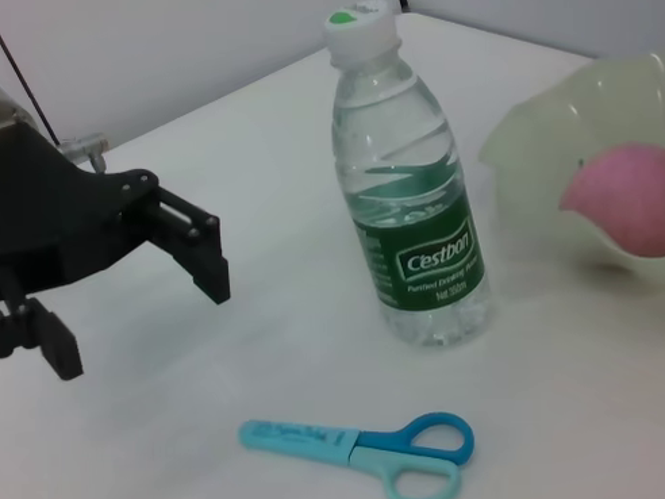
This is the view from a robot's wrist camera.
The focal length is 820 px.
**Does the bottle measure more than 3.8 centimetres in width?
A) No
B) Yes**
B

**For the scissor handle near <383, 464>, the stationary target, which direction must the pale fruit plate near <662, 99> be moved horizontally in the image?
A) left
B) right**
A

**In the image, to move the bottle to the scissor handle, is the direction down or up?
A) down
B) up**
A

